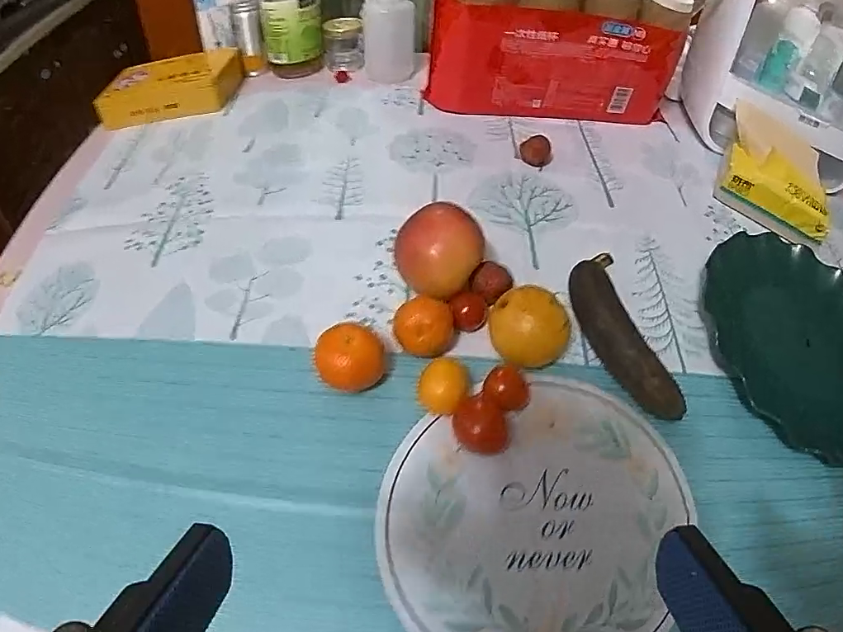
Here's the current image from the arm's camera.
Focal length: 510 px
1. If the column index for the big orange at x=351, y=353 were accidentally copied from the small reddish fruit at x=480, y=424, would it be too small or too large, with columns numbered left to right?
too large
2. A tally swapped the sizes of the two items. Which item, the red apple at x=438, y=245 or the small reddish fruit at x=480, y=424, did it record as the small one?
the red apple
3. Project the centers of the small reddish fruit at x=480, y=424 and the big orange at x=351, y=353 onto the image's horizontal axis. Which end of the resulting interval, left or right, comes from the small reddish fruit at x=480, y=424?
right
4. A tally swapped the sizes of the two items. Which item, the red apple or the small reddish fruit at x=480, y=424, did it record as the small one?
the red apple
